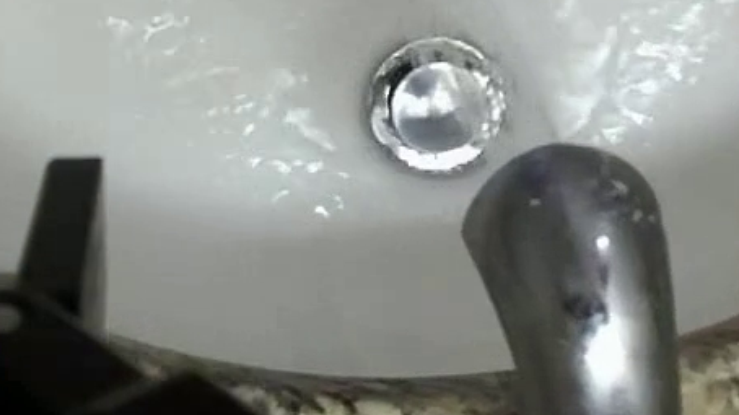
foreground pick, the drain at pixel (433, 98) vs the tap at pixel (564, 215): tap
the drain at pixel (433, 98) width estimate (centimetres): 3.6
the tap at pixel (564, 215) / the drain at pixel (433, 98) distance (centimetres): 7.7
